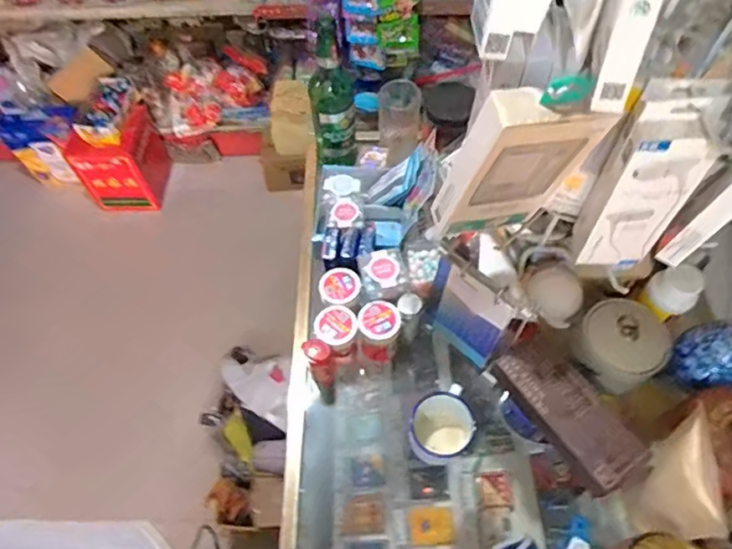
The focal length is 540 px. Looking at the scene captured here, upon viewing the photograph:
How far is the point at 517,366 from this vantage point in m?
0.628

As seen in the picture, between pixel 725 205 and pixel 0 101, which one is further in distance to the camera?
pixel 0 101

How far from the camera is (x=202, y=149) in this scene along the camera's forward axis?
2180 millimetres

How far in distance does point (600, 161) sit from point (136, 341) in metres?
2.347

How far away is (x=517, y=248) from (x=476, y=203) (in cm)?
28.7

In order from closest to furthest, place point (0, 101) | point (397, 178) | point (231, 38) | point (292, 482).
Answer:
point (292, 482)
point (397, 178)
point (0, 101)
point (231, 38)

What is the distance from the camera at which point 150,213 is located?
2.278 meters

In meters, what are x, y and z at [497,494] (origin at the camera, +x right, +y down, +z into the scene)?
(0.224, 0.376, 0.918)

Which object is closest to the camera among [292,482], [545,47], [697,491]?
[545,47]

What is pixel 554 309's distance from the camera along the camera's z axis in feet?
2.429

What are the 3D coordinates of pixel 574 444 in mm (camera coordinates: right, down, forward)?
(229, 187, 589)

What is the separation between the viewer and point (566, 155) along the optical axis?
0.478 metres

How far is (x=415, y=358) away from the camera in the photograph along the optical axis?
3.599 ft

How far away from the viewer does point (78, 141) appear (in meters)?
1.909

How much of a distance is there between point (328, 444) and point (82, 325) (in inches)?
73.18

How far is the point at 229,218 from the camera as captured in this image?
2.370 metres

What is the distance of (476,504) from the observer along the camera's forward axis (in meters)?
0.925

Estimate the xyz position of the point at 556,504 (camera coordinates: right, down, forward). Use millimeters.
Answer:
(306, 370, 863)

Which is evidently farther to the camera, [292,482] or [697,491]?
[292,482]

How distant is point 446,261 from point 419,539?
58.6 cm

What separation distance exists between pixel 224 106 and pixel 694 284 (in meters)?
1.823

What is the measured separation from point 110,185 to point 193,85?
0.483m

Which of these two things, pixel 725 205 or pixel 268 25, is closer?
pixel 725 205
